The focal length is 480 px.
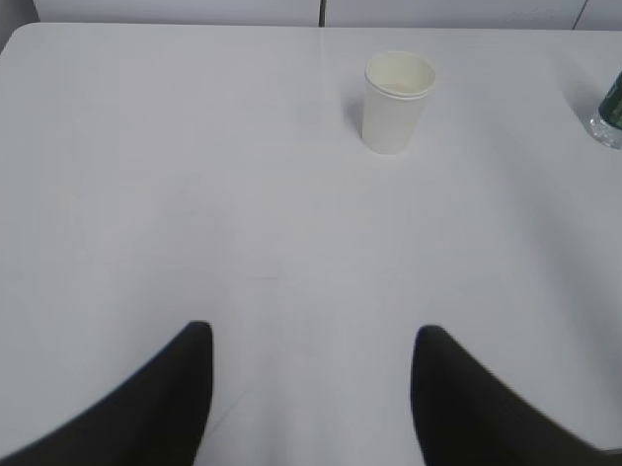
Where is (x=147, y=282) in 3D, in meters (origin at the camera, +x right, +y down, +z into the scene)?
(-0.134, 0.041, 0.400)

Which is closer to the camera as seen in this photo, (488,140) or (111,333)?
(111,333)

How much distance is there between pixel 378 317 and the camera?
392 millimetres

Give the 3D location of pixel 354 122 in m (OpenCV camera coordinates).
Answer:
(0.049, -0.123, 0.539)

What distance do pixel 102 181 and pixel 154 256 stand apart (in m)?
0.108

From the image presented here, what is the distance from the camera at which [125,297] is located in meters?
0.390

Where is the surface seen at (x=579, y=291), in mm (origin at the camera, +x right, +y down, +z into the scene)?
(226, 49, 417)

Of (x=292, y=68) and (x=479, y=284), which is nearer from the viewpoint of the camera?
(x=479, y=284)

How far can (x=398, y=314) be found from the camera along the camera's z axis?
39.5cm

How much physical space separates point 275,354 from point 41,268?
0.208 meters

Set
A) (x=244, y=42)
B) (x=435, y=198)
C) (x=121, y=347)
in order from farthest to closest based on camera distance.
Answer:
(x=244, y=42)
(x=435, y=198)
(x=121, y=347)

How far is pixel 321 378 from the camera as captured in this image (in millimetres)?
360

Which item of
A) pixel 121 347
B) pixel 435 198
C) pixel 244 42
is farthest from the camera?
pixel 244 42

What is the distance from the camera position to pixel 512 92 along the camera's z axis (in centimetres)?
58.5

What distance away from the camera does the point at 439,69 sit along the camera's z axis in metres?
0.609

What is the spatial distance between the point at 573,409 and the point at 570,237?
0.163 metres

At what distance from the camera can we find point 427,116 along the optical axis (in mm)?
551

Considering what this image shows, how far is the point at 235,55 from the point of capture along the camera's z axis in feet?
1.989

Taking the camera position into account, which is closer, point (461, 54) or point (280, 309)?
point (280, 309)

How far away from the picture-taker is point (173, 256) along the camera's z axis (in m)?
0.417

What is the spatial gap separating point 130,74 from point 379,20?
0.351m

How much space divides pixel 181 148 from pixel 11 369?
0.249 meters

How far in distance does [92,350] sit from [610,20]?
79.9cm
